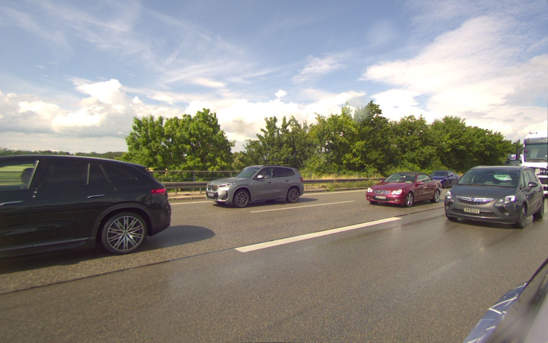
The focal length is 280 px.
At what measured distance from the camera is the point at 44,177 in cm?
452

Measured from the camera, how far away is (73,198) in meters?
4.47

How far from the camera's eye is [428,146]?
38.8m

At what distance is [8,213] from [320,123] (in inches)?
1040

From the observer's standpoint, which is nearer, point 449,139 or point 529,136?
point 529,136

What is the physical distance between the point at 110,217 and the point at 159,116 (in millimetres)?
17983

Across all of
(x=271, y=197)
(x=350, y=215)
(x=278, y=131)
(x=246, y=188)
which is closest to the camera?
(x=350, y=215)

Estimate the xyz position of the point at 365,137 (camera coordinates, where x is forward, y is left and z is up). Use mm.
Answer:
(31210, -10451, 3197)

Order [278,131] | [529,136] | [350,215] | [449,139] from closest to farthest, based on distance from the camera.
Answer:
[350,215] < [529,136] < [278,131] < [449,139]

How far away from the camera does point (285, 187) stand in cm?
1209

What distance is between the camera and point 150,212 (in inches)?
210

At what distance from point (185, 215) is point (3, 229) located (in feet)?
16.5

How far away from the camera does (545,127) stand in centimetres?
1785

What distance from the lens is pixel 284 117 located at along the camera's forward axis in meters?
29.0

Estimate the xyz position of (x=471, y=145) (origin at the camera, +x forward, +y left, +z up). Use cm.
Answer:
(4575, -3257, 358)

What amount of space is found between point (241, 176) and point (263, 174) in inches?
35.2

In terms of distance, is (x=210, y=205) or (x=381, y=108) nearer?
(x=210, y=205)

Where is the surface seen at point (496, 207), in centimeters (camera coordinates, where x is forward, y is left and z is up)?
(730, -583, -98)

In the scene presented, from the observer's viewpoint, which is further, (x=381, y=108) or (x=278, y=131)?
(x=381, y=108)

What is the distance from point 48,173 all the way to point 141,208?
155 cm

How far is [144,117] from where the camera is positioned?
2161 cm

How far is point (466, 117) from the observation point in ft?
150

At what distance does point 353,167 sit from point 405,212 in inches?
864
